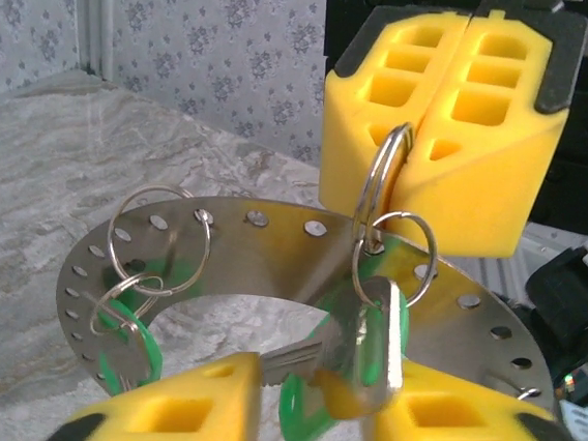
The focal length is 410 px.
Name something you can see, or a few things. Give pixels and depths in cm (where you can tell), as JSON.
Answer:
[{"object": "held key", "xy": [351, 359], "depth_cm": 6.8}, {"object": "split ring", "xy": [379, 180]}, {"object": "hanging key", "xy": [127, 349], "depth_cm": 12.3}]

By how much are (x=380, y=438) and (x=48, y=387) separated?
0.325 m

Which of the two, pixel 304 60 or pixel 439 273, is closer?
pixel 439 273

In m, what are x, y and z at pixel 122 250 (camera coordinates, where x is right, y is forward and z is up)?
(-0.043, 0.103, -0.007)

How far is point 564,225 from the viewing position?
133 millimetres

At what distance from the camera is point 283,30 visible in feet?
2.113

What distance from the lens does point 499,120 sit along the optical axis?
8.3 cm

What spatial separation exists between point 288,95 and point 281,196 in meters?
0.216

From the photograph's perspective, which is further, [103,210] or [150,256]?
[103,210]

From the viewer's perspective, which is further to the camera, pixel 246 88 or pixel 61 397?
pixel 246 88

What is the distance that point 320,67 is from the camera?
25.91 inches

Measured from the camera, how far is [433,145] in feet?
0.253

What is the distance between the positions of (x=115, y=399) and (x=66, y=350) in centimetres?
31.4

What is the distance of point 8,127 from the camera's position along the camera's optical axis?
1.728 ft

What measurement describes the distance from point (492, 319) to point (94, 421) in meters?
0.085

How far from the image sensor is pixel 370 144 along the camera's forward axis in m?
0.079

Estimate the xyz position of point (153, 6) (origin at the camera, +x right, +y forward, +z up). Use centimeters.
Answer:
(-23.5, 68.2, 35.9)

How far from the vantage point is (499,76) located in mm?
88
